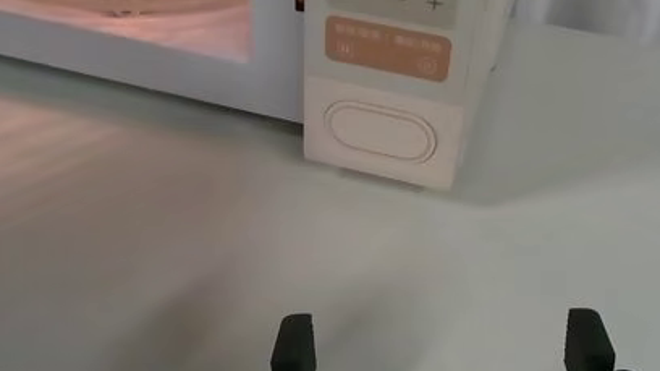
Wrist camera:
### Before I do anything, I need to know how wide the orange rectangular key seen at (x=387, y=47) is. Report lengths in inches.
approx. 0.8 in

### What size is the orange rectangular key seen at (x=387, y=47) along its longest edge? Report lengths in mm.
approx. 58 mm

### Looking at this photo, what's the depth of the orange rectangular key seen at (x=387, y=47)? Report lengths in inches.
approx. 11.6 in

